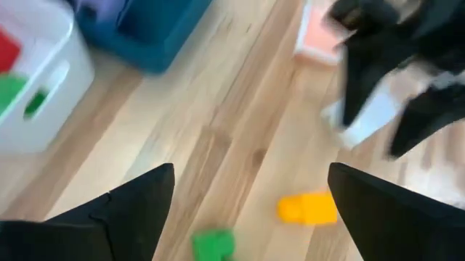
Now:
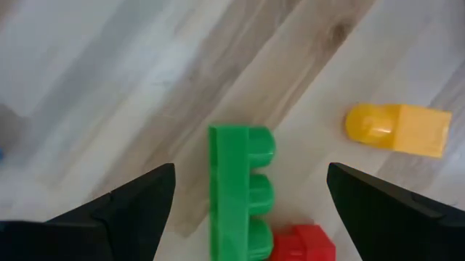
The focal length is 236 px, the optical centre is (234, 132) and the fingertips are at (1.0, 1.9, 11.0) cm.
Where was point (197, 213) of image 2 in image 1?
out of view
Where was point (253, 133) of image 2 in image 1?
[218, 234]
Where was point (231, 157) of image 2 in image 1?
[207, 255]
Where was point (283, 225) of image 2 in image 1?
out of view
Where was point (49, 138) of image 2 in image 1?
out of view
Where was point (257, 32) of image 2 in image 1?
[210, 167]
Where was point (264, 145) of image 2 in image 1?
[227, 242]
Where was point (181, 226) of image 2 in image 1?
out of view
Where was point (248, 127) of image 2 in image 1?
[215, 231]
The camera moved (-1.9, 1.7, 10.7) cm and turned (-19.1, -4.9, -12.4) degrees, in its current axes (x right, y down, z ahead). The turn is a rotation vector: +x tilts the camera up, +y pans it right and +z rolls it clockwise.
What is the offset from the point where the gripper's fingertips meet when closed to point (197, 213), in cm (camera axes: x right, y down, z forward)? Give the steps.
In image 1: out of view, so can't triangulate
Estimated depth ~ 16.9 cm
Right of the camera = (x - centre x) * depth / focal length = (197 - 234) * 16.9 / 236 = -2.6 cm
Down from the camera = (y - centre y) * depth / focal length = (213 - 132) * 16.9 / 236 = 5.8 cm
Offset = (right, down, depth) - fingertips = (-2.6, 5.8, 16.9) - (1.0, 1.9, 11.0) = (-3.6, 3.9, 5.9) cm
Between the fingers? no
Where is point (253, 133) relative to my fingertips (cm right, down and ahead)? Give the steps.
In image 1: (218, 234)
Lens distortion: small
Without the rotation = (218, 234) rotated by (19.1, 4.9, 12.4) degrees = (227, 147)
Disparity in x = 227 - 253 = -26 px
Pixels from centre = 227 - 234 = -7 px
Depth = (focal length * move right - pixels from centre * move ahead) / disparity = (236 * (-1.9) - (-7) * 10.7) / (-26) = (-448.4 - (-74.9)) / (-26) = -373.5 / (-26) = 14.4 cm
Right of the camera = (x - centre x) * depth / focal length = (253 - 234) * 14.4 / 236 = 1.2 cm
Down from the camera = (y - centre y) * depth / focal length = (133 - 132) * 14.4 / 236 = 0.1 cm
Offset = (right, down, depth) - fingertips = (1.2, 0.1, 14.4) - (1.0, 1.9, 11.0) = (0.2, -1.8, 3.4) cm
Between the fingers? no
